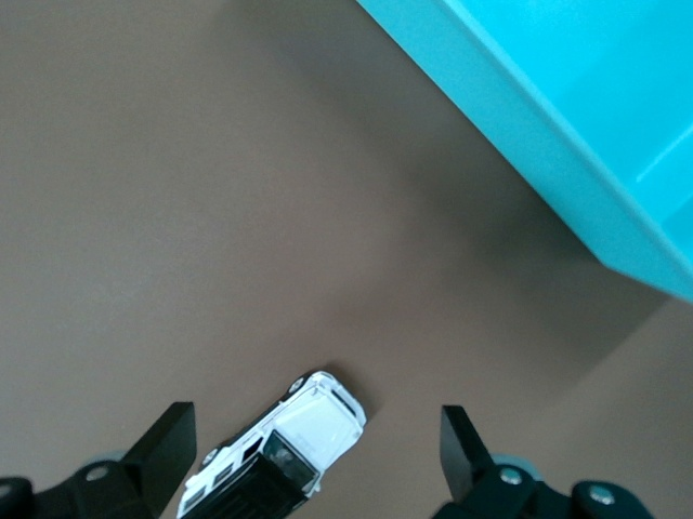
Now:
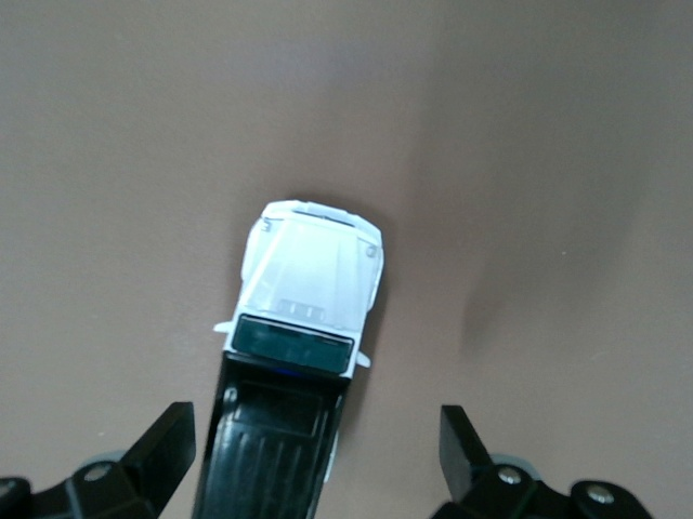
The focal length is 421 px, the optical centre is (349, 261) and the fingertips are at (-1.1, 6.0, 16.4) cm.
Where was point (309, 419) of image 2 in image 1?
[276, 507]
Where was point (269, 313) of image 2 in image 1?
[287, 436]
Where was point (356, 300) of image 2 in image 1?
[333, 454]
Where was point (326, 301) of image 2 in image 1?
[319, 447]
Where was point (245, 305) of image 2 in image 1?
[278, 425]
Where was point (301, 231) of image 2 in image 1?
[328, 406]
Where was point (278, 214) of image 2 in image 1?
[323, 389]
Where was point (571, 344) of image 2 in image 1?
out of view
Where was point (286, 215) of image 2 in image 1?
[326, 392]
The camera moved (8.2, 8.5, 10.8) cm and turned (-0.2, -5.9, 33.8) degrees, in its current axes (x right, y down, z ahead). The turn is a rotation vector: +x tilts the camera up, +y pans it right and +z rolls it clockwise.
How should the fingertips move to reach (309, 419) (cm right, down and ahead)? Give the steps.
Match in image 1: (276, 507)
Lens distortion: small
Corrected for the turn = (276, 507) rotated by (0.2, 5.9, -33.8) degrees = (466, 493)
Shift in x = 466 − 309 = 157 px
Pixels from centre = 466 − 349 = 117 px
Depth = (focal length × move right − pixels from centre × move ahead) / shift = (421 × 8.2 − 117 × 10.8) / 157 = (3452.2 − 1263.6) / 157 = 2188.6 / 157 = 13.9 cm
Right of the camera = (x − centre x) × depth / focal length = (309 − 349) × 13.9 / 421 = -1.3 cm
Down from the camera = (y − centre y) × depth / focal length = (419 − 261) × 13.9 / 421 = 5.2 cm
Offset = (right, down, depth) − fingertips = (-1.3, 5.2, 13.9) − (-1.1, 6.0, 16.4) = (-0.2, -0.8, -2.5) cm
If I closed now, would that point be between the fingertips? yes
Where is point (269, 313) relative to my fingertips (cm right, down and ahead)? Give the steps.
Match in image 1: (287, 436)
Lens distortion: small
Corrected for the turn = (287, 436) rotated by (0.2, 5.9, -33.8) degrees = (436, 427)
Shift in x = 436 − 269 = 167 px
Pixels from centre = 436 − 349 = 87 px
Depth = (focal length × move right − pixels from centre × move ahead) / shift = (421 × 8.2 − 87 × 10.8) / 167 = (3452.2 − 939.6) / 167 = 2512.6 / 167 = 15.0 cm
Right of the camera = (x − centre x) × depth / focal length = (269 − 349) × 15.0 / 421 = -2.9 cm
Down from the camera = (y − centre y) × depth / focal length = (313 − 261) × 15.0 / 421 = 1.9 cm
Offset = (right, down, depth) − fingertips = (-2.9, 1.9, 15.0) − (-1.1, 6.0, 16.4) = (-1.8, -4.1, -1.4) cm
If I closed now, would that point be between the fingertips? no
